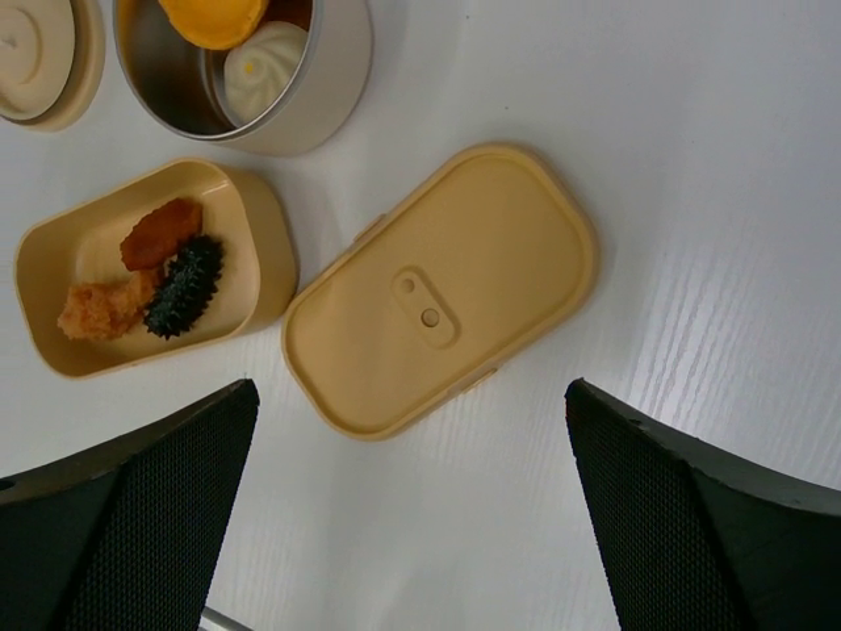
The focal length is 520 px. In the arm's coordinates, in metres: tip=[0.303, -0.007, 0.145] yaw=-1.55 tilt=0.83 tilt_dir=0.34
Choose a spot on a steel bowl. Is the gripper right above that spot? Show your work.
Steel bowl: at (335, 66)
Where the gripper would land: (488, 336)
Error right in the picture ≈ -0.067 m
Error up in the picture ≈ 0.129 m
Picture right, in the arm's axes = (cos(yaw), sin(yaw)) = (cos(-1.55), sin(-1.55)) = (0.021, -1.000)
Picture up, in the arm's axes = (-sin(yaw), cos(yaw)) = (1.000, 0.021)
Move = error right × picture right + error up × picture up = -0.067 × (0.021, -1.000) + 0.129 × (1.000, 0.021) = (0.128, 0.070) m
Target = tip + move = (0.303, -0.007) + (0.128, 0.070) = (0.431, 0.063) m
Length of the move = √(0.128² + 0.070²) = 0.146 m
Lined up (within 0.02 m)? 0.146 ≥ 0.02, so no
